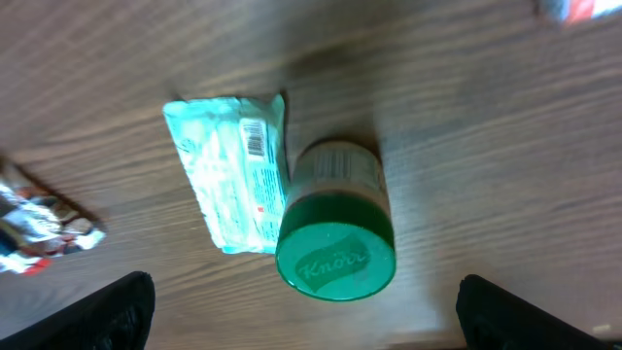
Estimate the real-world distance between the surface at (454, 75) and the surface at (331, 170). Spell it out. ninety-two millimetres
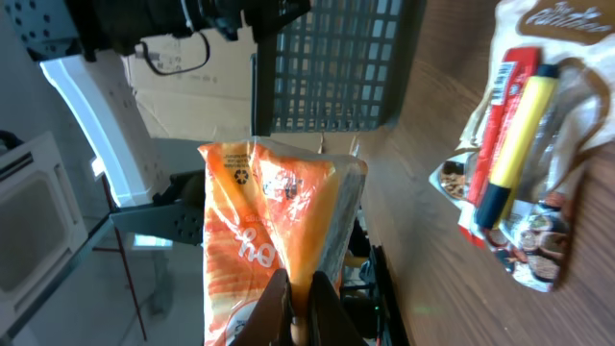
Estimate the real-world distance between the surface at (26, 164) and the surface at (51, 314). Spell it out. two thousand one hundred sixty-one millimetres
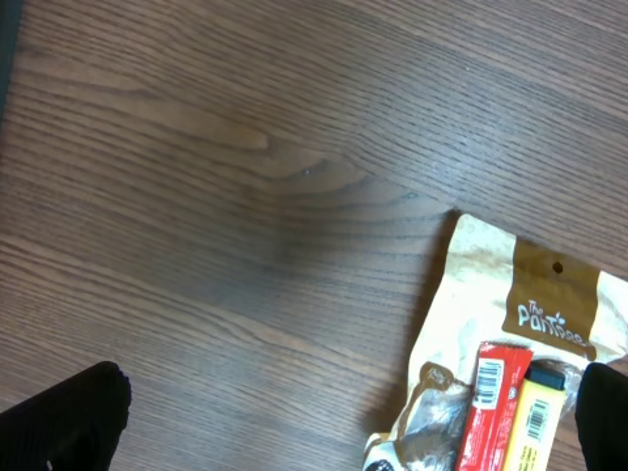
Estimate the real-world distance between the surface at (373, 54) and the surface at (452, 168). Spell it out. eighty-six millimetres
